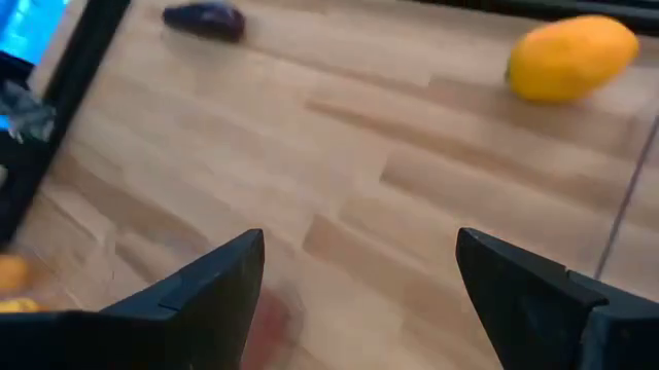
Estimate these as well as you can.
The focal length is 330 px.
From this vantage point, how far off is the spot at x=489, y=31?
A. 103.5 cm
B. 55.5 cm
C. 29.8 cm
C.
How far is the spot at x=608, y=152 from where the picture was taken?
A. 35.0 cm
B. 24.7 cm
B.
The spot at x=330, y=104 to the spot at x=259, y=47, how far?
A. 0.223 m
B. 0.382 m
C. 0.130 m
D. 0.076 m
C.
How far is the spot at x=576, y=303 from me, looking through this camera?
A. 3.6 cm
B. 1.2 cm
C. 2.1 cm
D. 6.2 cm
D.
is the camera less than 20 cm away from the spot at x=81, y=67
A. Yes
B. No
B.
